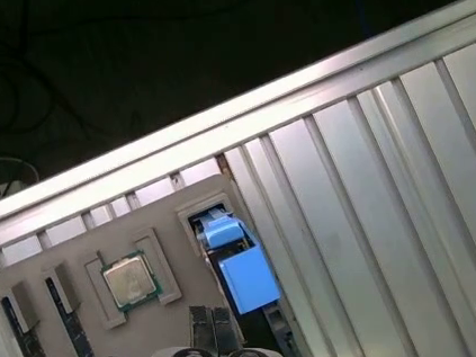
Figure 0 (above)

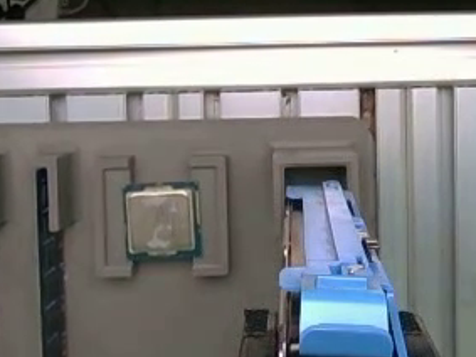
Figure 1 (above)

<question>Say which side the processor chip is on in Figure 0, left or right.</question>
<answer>Left.</answer>
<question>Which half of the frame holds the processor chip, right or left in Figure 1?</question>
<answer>Left.</answer>
